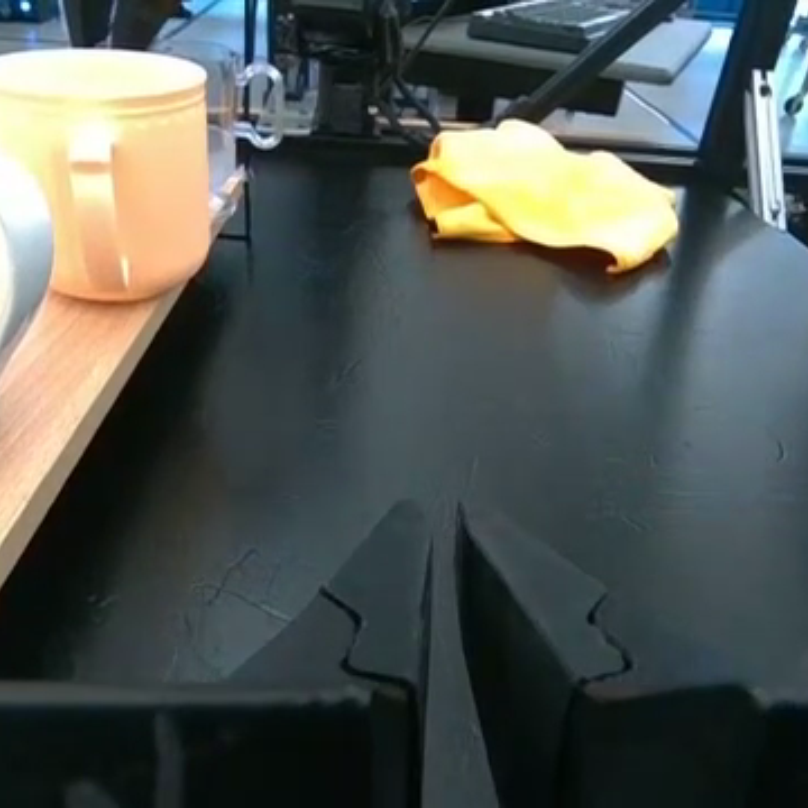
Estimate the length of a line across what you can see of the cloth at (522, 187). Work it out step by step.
True size ~ 20.5 cm
Edges: (415, 166), (677, 218)
Apparent size = sqrt((677 - 415)**2 + (218 - 166)**2) = 267 px
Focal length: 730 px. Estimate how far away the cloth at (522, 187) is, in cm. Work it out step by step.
Depth = focal length * true size / apparent size = 730 * 20.5 / 267 = 56.0 cm
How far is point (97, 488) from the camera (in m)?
0.286
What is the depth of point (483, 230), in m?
0.538
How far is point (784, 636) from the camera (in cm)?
25.2
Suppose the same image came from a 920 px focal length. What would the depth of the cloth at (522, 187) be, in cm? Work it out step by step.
Depth = focal length * true size / apparent size = 920 * 20.5 / 267 = 70.6 cm
